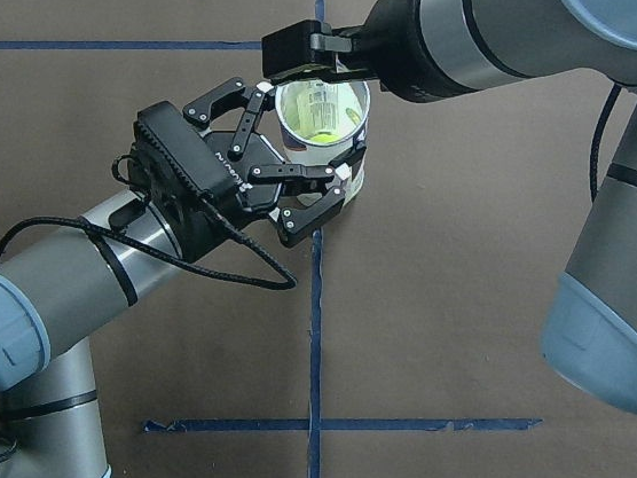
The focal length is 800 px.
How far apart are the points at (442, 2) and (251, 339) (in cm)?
47.7
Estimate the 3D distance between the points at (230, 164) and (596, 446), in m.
0.442
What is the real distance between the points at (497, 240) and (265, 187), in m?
0.303
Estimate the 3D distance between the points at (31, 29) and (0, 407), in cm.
44.3
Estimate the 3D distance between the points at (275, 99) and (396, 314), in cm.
27.3
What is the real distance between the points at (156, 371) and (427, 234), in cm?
29.9
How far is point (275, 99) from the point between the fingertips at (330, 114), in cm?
5.5
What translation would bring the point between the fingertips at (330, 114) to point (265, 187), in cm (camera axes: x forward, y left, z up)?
-5.8, 5.0, -5.9
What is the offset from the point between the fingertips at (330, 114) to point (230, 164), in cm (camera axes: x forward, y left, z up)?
-5.3, 7.8, -4.1
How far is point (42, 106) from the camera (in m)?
0.865
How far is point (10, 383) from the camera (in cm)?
53.8
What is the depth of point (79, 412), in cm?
61.9
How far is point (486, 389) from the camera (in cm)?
76.8
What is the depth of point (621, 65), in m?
0.363
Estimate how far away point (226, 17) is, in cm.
90.8
